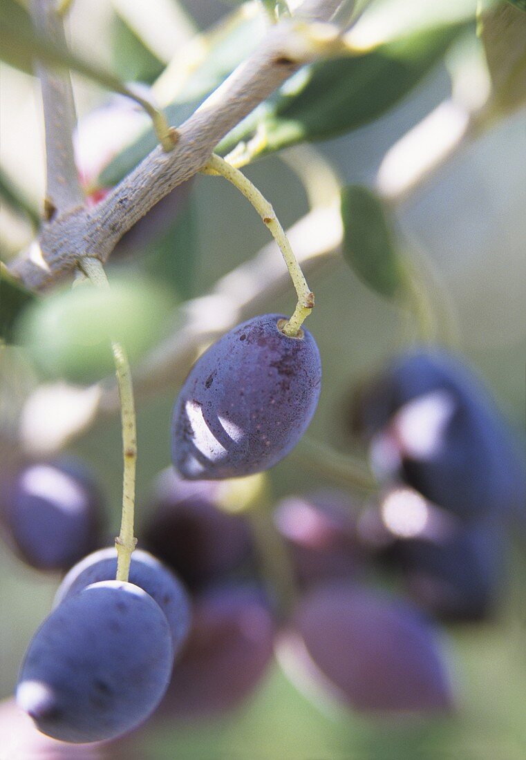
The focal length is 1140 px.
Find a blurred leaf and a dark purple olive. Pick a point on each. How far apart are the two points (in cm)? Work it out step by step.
Blurred leaf: pixel (344, 92), depth ≈ 13.8 cm
Dark purple olive: pixel (366, 651), depth ≈ 16.9 cm
Gap in the image plane ≈ 7.5 cm
Depth gap = 16.9 − 13.8 = 3.1 cm
Total distance = √(gap in the image plane² + depth gap²) = √(7.5² + 3.1²) = 8.1 cm
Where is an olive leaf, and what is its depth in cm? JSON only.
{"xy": [371, 241], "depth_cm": 14.1}
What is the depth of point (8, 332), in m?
0.123
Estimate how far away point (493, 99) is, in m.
0.151
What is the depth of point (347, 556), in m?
0.177
